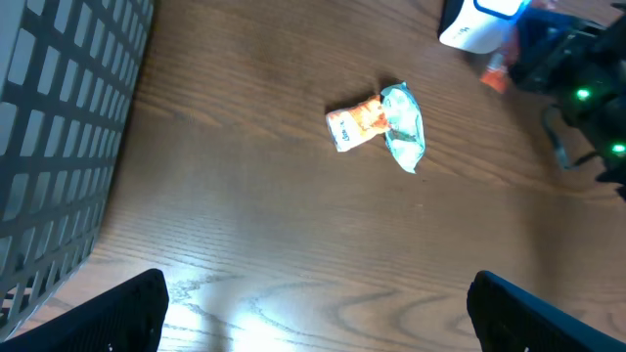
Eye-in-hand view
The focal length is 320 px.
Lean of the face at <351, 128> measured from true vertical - 79 deg
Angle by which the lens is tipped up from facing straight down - 12 deg
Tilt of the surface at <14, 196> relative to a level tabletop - 85 deg
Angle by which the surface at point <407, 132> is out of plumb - 54 deg
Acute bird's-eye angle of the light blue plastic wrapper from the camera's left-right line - 74 deg
